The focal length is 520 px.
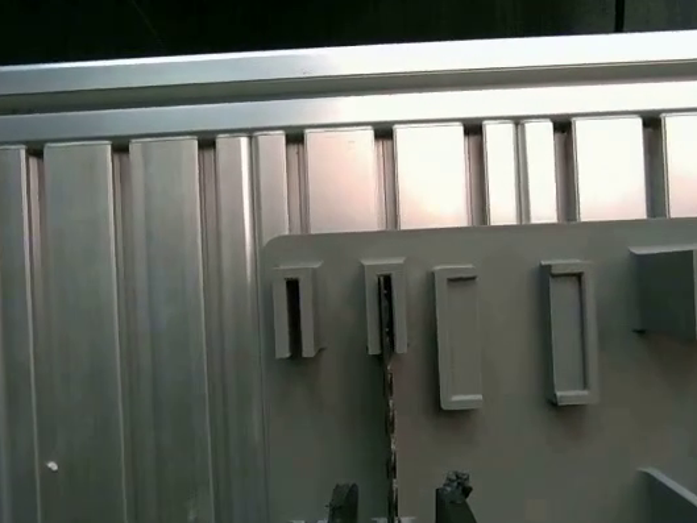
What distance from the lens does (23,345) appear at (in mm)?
233

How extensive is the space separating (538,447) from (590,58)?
171mm

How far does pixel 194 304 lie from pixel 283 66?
112 millimetres

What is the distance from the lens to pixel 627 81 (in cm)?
23.1

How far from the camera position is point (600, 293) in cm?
22.1

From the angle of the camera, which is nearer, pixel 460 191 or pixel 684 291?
pixel 684 291

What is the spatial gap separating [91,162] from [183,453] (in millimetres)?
137

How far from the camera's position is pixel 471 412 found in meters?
0.22

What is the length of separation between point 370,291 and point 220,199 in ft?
0.27

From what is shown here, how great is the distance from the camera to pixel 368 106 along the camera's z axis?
231 mm

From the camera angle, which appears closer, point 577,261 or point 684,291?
point 684,291

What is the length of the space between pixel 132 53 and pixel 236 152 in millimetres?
992

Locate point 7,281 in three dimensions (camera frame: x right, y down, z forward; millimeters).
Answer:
(-154, 9, 234)

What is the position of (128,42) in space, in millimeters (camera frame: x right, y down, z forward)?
(-446, -444, 1068)

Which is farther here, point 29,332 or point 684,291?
point 29,332

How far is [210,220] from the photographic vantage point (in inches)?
9.22

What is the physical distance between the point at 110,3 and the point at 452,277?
1.14 meters

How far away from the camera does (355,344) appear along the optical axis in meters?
0.22

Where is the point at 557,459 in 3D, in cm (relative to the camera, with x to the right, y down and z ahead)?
(9.0, 8.5, 22.1)

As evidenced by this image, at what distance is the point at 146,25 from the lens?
3.501ft

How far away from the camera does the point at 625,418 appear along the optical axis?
0.722 ft
